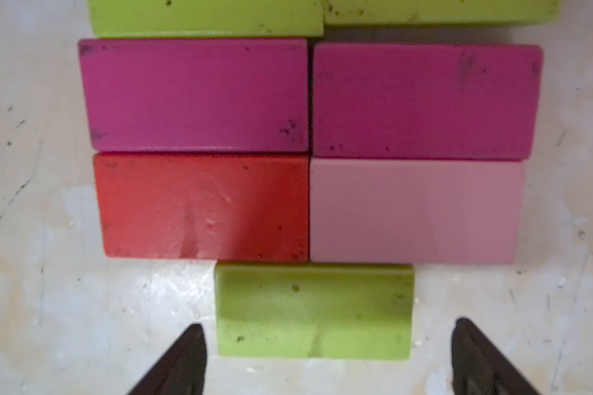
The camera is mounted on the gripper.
> Fill the blank with left or right so the sentence is incorrect for the camera view: 'The gripper is not to the ___ of the pink block at x=172, y=93.'
right
> Measuring x from the photo's centre, increasing to the left, is the pink block at x=172, y=93's horizontal error positive or negative?
positive
